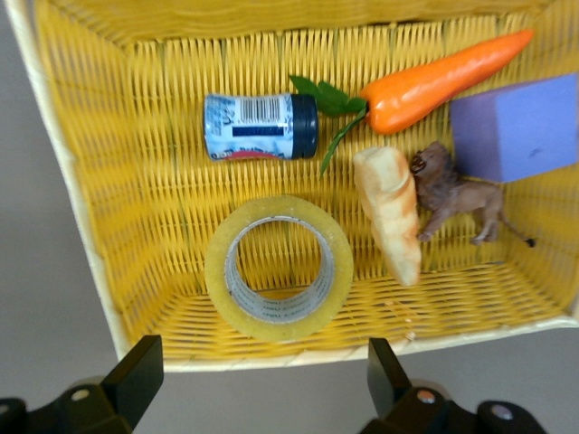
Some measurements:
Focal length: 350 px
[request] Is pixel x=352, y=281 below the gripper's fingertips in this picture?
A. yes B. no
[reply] B.
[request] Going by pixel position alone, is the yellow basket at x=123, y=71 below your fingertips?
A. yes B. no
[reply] B.
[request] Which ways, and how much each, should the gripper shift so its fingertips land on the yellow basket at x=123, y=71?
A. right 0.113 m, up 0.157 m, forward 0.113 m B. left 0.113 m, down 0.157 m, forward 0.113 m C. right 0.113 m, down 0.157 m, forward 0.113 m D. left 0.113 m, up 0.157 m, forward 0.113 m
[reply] D.
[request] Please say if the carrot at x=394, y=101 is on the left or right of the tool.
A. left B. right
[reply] B.
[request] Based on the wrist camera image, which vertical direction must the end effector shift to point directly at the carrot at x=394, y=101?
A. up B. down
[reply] A.
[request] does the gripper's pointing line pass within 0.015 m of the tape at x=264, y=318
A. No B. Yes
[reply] A.
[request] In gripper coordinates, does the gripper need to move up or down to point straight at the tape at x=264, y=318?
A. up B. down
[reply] B.
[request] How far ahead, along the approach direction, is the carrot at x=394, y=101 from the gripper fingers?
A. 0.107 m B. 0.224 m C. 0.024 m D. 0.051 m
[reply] A.
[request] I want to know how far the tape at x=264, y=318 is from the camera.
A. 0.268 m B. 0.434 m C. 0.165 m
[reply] A.
